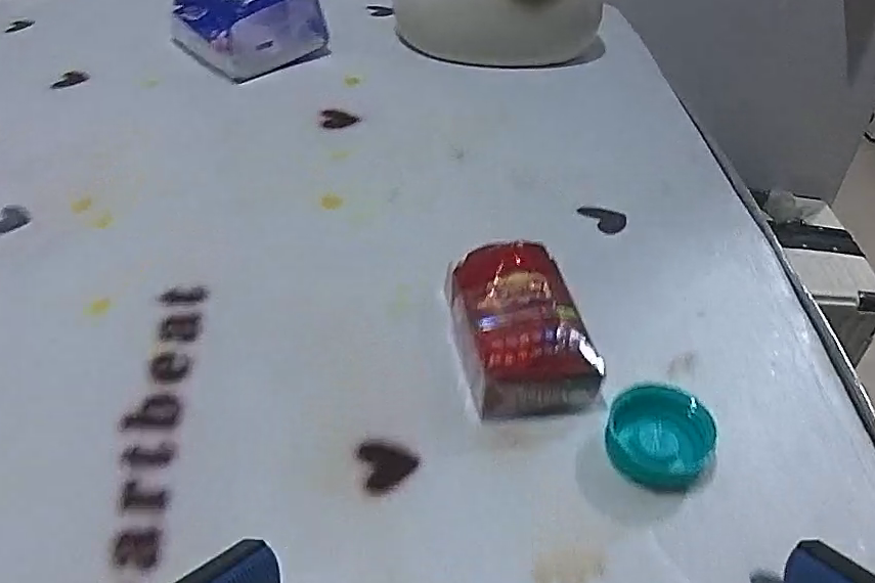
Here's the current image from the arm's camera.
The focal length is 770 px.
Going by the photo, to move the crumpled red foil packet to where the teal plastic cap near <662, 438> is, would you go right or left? Right
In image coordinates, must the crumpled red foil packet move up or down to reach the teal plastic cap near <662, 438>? Down
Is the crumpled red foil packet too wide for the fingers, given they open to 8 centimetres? No
